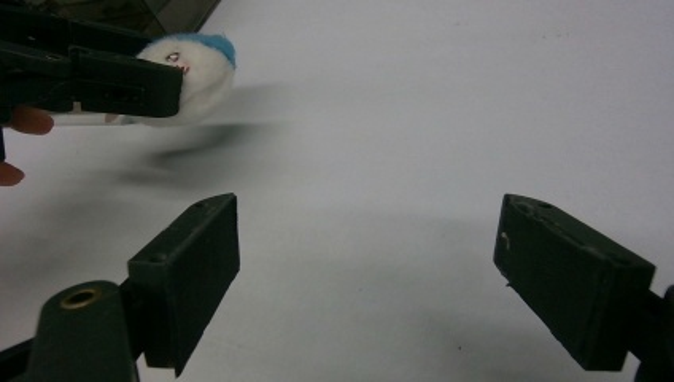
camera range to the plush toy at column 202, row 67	16cm.
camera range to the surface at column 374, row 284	14cm.
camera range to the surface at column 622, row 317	6cm.
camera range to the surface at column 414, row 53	22cm.
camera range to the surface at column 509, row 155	16cm.
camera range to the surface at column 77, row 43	17cm.
